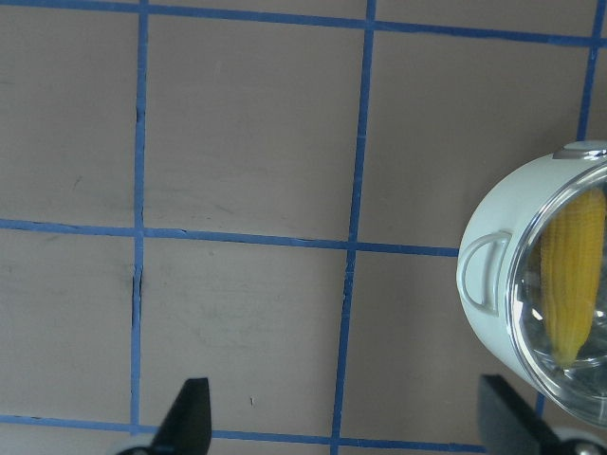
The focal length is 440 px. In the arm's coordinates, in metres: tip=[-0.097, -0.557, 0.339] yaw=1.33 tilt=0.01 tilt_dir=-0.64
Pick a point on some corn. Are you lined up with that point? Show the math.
Corn: pixel (572, 237)
Going straight down, the gripper lands at: (318, 245)
Offset right in the picture ≈ 0.231 m
Offset up in the picture ≈ 0.020 m
Picture right, in the arm's axes = (cos(yaw), sin(yaw)) = (cos(1.33), sin(1.33)) = (0.238, 0.971)
Picture up, in the arm's axes = (-sin(yaw), cos(yaw)) = (-0.971, 0.238)
Move = offset right × picture right + offset up × picture up = 0.231 × (0.238, 0.971) + 0.020 × (-0.971, 0.238) = (0.036, 0.229) m
New position = tip + move = (-0.097, -0.557) + (0.036, 0.229) = (-0.061, -0.328) m
Distance to move = √(0.036² + 0.229²) = 0.232 m
Lined up (within 0.02 m)? 0.232 ≥ 0.02, so no
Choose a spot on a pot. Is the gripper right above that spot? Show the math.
Pot: pixel (503, 265)
Going straight down, the gripper lands at: (318, 245)
Offset right in the picture ≈ 0.153 m
Offset up in the picture ≈ 0.001 m
Picture right, in the arm's axes = (cos(yaw), sin(yaw)) = (cos(1.33), sin(1.33)) = (0.238, 0.971)
Picture up, in the arm's axes = (-sin(yaw), cos(yaw)) = (-0.971, 0.238)
Move = offset right × picture right + offset up × picture up = 0.153 × (0.238, 0.971) + 0.001 × (-0.971, 0.238) = (0.035, 0.149) m
New position = tip + move = (-0.097, -0.557) + (0.035, 0.149) = (-0.062, -0.408) m
Distance to move = √(0.035² + 0.149²) = 0.153 m
Lined up (within 0.02 m)? 0.153 ≥ 0.02, so no
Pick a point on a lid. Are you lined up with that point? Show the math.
Lid: pixel (557, 274)
Going straight down, the gripper lands at: (318, 245)
Offset right in the picture ≈ 0.226 m
Offset up in the picture ≈ -0.018 m
Picture right, in the arm's axes = (cos(yaw), sin(yaw)) = (cos(1.33), sin(1.33)) = (0.238, 0.971)
Picture up, in the arm's axes = (-sin(yaw), cos(yaw)) = (-0.971, 0.238)
Move = offset right × picture right + offset up × picture up = 0.226 × (0.238, 0.971) + (-0.018) × (-0.971, 0.238) = (0.071, 0.215) m
New position = tip + move = (-0.097, -0.557) + (0.071, 0.215) = (-0.026, -0.342) m
Distance to move = √(0.071² + 0.215²) = 0.226 m
Lined up (within 0.02 m)? 0.226 ≥ 0.02, so no
